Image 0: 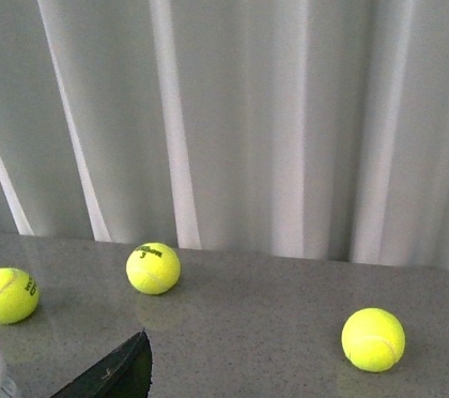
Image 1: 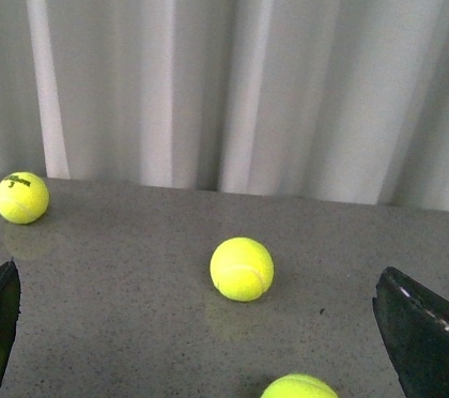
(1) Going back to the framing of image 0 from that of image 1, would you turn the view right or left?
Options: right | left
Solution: left
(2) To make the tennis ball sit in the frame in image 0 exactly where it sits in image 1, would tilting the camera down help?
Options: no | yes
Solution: yes
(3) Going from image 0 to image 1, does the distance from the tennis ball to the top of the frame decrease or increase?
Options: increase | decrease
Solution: decrease
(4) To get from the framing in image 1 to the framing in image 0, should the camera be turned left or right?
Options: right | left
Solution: left
